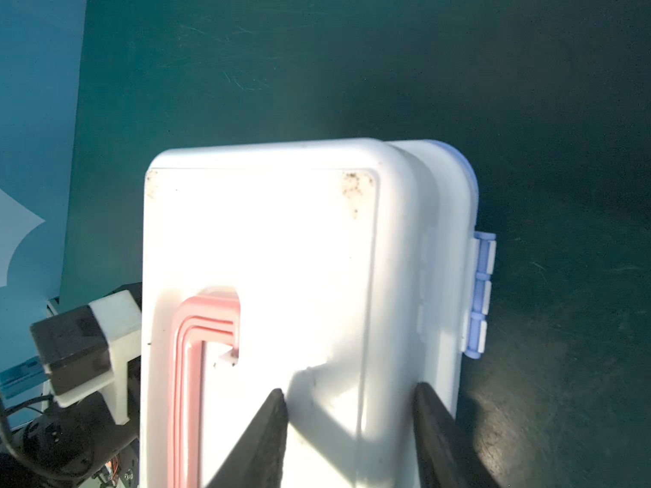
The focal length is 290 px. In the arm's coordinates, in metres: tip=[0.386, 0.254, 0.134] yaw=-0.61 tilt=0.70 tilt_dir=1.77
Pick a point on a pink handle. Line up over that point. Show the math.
Pink handle: pixel (205, 319)
Going straight down, the gripper lands at: (338, 409)
Offset right in the picture ~ -0.060 m
Offset up in the picture ~ 0.021 m
Picture right, in the arm's axes = (cos(yaw), sin(yaw)) = (cos(-0.61), sin(-0.61)) = (0.820, -0.573)
Picture up, in the arm's axes = (-sin(yaw), cos(yaw)) = (0.573, 0.820)
Move = offset right * picture right + offset up * picture up = -0.060 * (0.820, -0.573) + 0.021 * (0.573, 0.820) = (-0.037, 0.052) m
Target = tip + move = (0.386, 0.254) + (-0.037, 0.052) = (0.349, 0.306) m
Length of the move = sqrt((-0.037)**2 + 0.052**2) = 0.064 m
Lined up before the move (within 0.02 m)? 0.064 >= 0.02, so no
